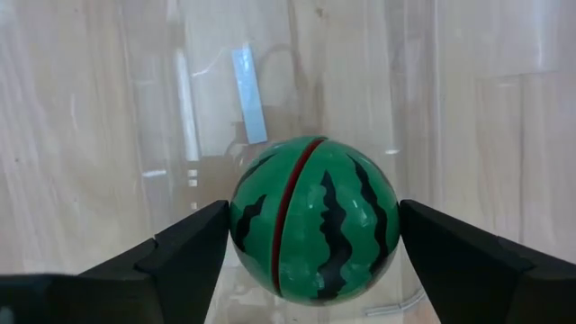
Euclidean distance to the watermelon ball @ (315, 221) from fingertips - 0.024 meters
